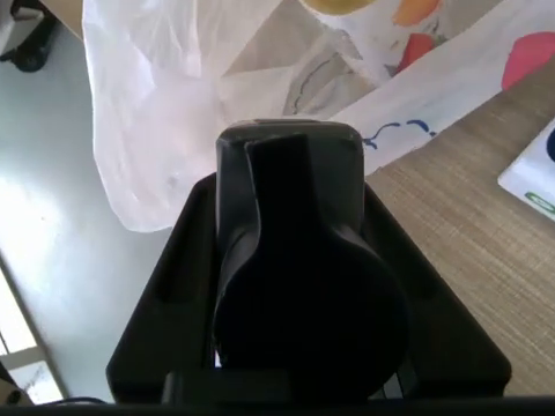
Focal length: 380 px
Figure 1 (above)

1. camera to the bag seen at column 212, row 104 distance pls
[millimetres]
Looks like 248 mm.
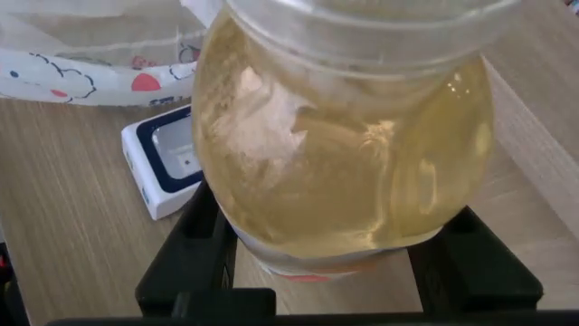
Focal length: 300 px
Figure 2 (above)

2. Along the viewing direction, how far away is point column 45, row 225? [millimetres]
Approximately 274 mm.
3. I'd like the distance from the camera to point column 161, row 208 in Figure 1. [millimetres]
I'd estimate 222 mm.
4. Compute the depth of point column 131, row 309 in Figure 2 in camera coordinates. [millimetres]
Depth: 270 mm.
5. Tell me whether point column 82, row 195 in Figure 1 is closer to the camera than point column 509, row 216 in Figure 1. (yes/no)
No
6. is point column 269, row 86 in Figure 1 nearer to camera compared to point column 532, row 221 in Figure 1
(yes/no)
No
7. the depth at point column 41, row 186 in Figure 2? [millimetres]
Roughly 286 mm from the viewpoint.
